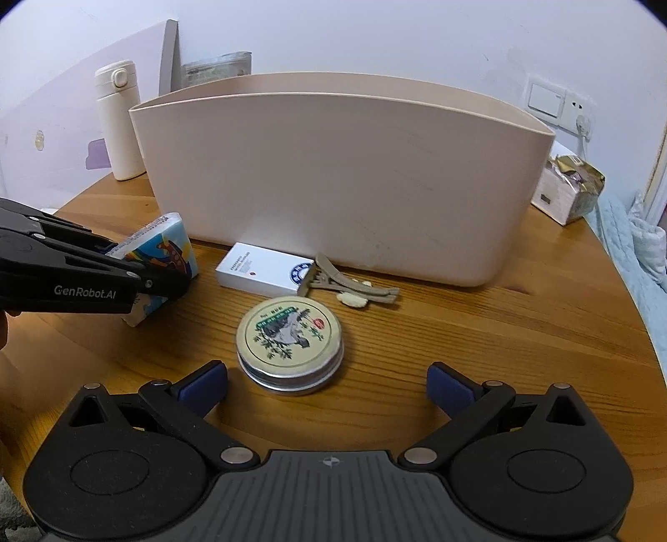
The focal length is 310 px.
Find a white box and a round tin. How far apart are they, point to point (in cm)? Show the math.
White box: at (255, 269), depth ≈ 19.5 cm
Round tin: at (290, 349), depth ≈ 14.4 cm
Gap across the image ≈ 5.1 cm
Depth gap = 19.5 - 14.4 = 5.1 cm
Straight-line distance = √(gap across the image² + depth gap²) = √(5.1² + 5.1²) = 7.2 cm
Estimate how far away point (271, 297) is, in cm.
19.4
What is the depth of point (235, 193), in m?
0.183
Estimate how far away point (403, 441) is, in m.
0.131
